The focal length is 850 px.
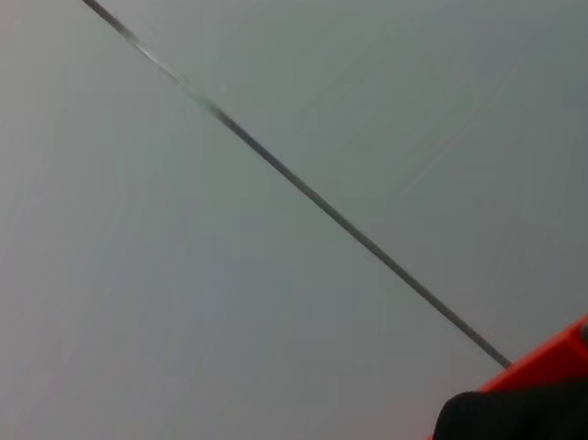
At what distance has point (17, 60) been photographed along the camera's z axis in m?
0.53

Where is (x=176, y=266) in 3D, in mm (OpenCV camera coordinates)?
(-72, 29, 524)

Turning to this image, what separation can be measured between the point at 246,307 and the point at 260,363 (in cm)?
3.5

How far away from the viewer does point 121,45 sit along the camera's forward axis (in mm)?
522

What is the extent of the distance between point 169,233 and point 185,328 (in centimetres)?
5.9

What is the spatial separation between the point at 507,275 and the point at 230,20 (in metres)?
0.23

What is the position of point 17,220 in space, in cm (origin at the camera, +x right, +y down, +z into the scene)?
(-17.0, 0.0, 52.8)

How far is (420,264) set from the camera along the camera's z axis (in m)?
0.52

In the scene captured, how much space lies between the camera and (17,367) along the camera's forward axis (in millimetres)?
539

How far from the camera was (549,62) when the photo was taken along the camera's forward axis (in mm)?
507

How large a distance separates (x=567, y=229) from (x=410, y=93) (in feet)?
0.40

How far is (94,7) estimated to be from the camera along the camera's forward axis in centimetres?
52.6

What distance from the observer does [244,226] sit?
20.60 inches

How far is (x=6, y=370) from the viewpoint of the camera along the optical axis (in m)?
0.54

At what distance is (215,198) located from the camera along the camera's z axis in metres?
0.52

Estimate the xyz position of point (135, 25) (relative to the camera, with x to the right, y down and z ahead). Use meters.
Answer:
(-0.098, -0.120, 0.521)

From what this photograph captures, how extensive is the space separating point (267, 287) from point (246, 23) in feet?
0.53

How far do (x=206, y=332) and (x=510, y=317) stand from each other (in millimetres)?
181
